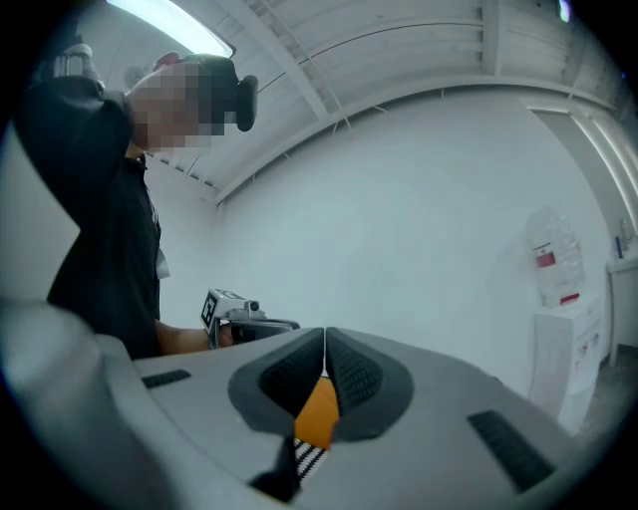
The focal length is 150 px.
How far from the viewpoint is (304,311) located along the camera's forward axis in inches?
40.50

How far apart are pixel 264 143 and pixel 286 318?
1835mm

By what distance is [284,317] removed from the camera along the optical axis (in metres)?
1.097

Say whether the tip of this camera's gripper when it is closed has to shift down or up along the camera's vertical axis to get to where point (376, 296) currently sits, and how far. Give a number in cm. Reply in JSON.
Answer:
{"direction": "down", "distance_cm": 20.1}

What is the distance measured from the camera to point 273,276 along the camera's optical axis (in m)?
1.229

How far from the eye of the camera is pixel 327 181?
1168 mm

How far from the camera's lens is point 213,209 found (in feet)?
6.355

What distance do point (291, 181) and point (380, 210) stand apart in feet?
3.014

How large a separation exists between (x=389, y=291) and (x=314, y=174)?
112.0cm

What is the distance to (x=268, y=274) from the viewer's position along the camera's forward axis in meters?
1.263

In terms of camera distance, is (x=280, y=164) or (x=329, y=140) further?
(x=280, y=164)

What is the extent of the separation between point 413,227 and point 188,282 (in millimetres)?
2346

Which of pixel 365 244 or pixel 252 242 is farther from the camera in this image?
pixel 252 242

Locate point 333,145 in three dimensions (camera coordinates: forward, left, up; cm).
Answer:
(123.0, -9.3, 100.0)

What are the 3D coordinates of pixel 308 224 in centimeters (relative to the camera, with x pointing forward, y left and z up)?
(116.4, 11.8, 22.2)

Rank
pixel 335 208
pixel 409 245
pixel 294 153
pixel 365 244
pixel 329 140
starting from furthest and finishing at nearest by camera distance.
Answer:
pixel 294 153 → pixel 329 140 → pixel 335 208 → pixel 365 244 → pixel 409 245

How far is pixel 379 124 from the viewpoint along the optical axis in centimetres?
105.4

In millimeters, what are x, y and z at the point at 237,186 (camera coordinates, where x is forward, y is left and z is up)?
(1910, 1247, 961)

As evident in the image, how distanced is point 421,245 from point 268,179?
1638 mm

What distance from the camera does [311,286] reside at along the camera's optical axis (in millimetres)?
1046

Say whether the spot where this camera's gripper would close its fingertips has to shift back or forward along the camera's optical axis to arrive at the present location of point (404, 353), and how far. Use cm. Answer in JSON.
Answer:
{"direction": "back", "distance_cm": 4.5}

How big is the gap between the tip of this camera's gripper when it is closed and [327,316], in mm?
913

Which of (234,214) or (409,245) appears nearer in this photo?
(409,245)

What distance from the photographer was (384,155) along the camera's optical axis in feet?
3.217

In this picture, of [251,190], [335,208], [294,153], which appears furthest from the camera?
[251,190]

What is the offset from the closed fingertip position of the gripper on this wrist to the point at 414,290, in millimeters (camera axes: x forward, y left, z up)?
(629, -502, -153)

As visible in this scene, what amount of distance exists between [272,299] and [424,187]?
1387 mm
